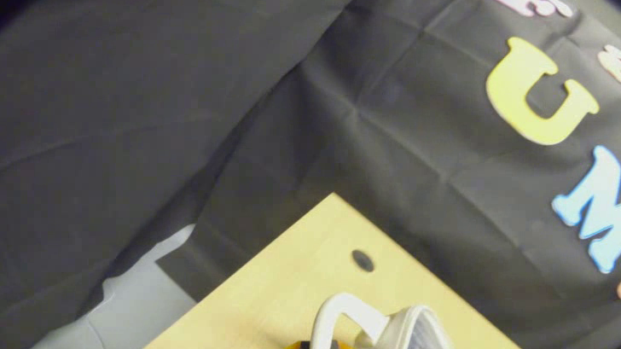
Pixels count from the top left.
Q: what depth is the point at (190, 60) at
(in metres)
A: It's 0.601 metres away.
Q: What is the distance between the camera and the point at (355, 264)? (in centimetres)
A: It's roughly 55.7 centimetres from the lens.
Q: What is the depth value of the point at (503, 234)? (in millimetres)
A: Somewhere near 731 millimetres.
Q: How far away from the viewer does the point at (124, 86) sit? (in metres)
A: Depth: 0.494 metres.
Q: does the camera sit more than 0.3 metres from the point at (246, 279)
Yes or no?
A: Yes.
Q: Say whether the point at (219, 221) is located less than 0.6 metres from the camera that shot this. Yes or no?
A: No.
